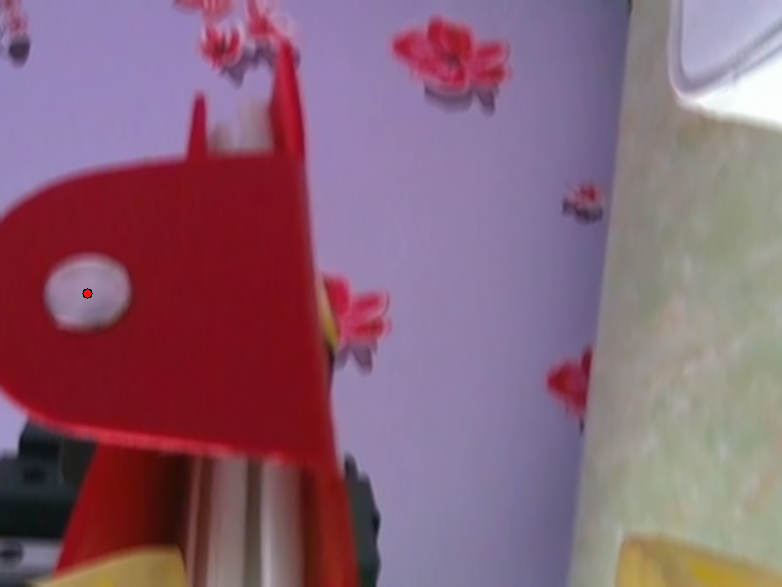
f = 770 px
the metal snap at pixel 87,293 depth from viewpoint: 9 cm
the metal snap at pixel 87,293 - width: 1 cm
